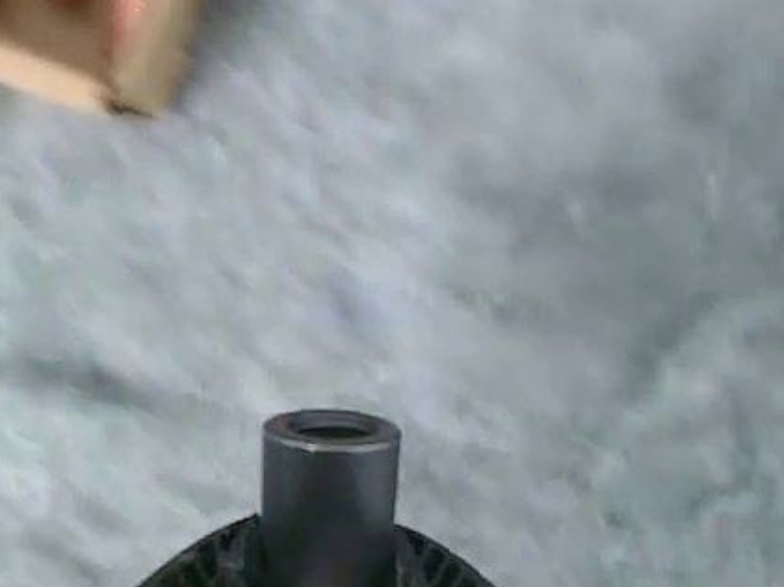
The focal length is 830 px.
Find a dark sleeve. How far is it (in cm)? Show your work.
Location: (329, 506)
Endpoints: (267, 547), (389, 552)
Size in pixels = sqrt((389 - 267)^2 + (552 - 547)^2) = 122 px
Real size ≈ 1.7 cm
Distance from the camera = focal length * real size / size in pixels = 830 * 1.7 / 122 = 11.6 cm
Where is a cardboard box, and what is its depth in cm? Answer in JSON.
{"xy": [149, 49], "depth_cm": 16.5}
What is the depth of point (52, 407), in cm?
19.9
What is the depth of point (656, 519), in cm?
20.5
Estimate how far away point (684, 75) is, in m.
0.181
